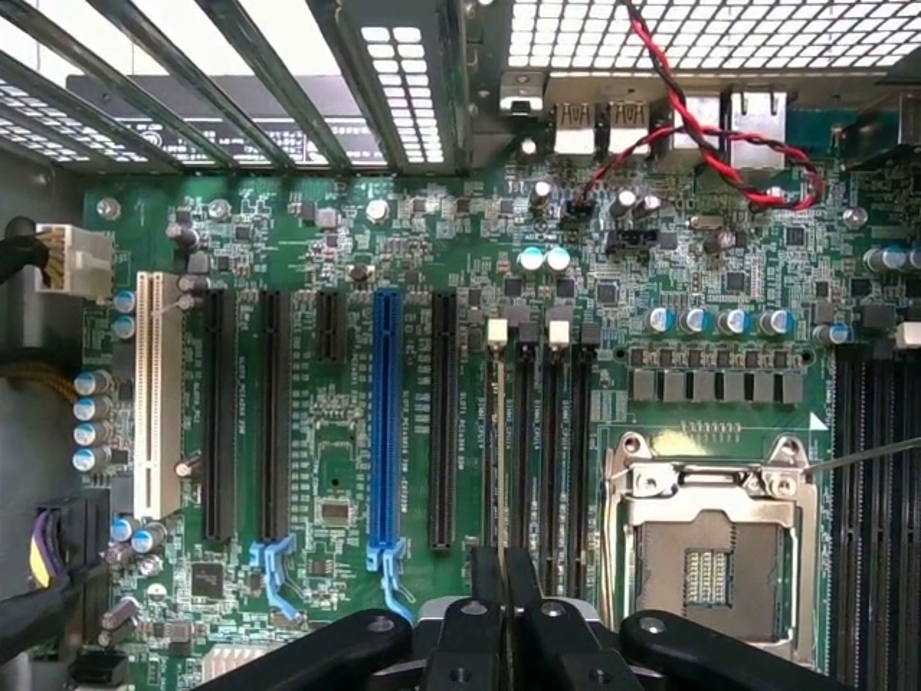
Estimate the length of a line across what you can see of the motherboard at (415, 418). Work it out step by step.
Actual size ≈ 27.5 cm
Opposite edges: (77, 428), (839, 406)
Apparent size = √((839 - 77)² + (428 - 406)²) = 762 px
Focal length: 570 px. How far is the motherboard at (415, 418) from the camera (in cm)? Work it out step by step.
Depth = focal length × actual size / apparent size = 570 × 27.5 / 762 = 20.6 cm
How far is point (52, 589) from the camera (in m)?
0.160
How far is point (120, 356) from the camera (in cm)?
20.7
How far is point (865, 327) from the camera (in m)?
0.197
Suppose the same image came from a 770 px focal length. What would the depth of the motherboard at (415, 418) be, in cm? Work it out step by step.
Depth = focal length × actual size / apparent size = 770 × 27.5 / 762 = 27.8 cm
